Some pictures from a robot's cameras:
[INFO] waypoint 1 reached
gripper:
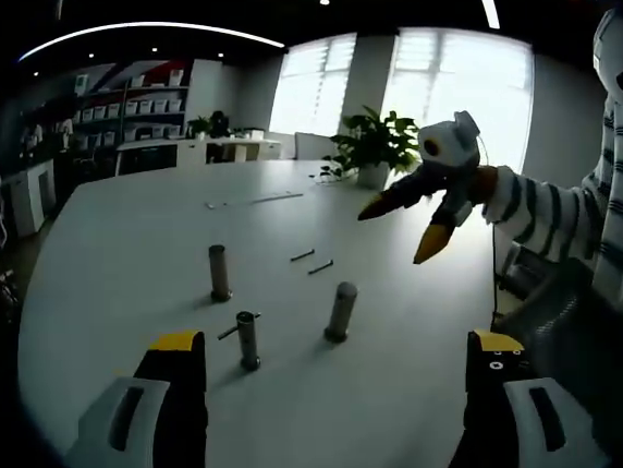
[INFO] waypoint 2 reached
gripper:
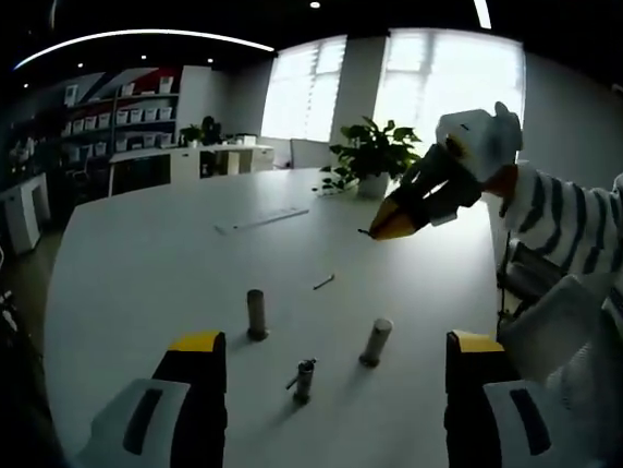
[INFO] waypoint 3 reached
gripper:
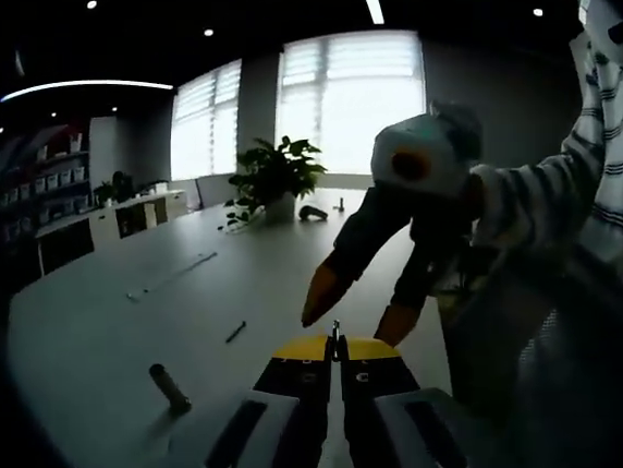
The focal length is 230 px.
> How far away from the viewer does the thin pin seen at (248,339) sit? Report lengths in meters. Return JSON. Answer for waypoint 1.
{"result_m": 0.159}
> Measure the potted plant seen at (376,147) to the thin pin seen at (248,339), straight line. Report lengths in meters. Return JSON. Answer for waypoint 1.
{"result_m": 0.898}
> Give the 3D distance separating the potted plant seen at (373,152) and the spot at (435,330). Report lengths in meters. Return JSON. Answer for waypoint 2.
{"result_m": 0.793}
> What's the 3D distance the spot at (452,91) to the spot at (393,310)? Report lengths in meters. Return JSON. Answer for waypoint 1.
{"result_m": 2.750}
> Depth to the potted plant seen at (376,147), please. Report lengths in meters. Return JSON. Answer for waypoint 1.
{"result_m": 0.880}
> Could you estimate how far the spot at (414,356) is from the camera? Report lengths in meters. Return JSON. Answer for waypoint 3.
{"result_m": 0.257}
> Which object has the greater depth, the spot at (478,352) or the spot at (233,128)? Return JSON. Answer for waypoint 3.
{"result": "spot at (233,128)"}
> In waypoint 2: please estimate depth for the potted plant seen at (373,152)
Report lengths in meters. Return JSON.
{"result_m": 0.909}
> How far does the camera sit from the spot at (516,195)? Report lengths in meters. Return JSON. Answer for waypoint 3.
{"result_m": 0.169}
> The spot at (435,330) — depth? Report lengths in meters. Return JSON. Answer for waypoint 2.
{"result_m": 0.290}
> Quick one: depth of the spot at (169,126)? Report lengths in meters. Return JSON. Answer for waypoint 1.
{"result_m": 3.883}
